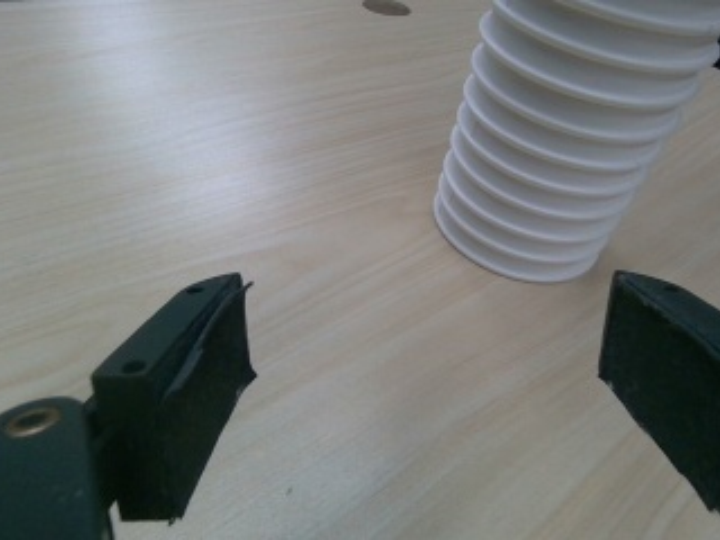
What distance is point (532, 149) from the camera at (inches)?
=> 7.3 inches
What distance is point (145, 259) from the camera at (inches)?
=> 8.3 inches
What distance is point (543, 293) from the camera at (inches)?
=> 8.8 inches
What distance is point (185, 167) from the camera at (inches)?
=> 10.2 inches
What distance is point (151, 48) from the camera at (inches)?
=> 14.0 inches
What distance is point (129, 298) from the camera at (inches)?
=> 7.7 inches
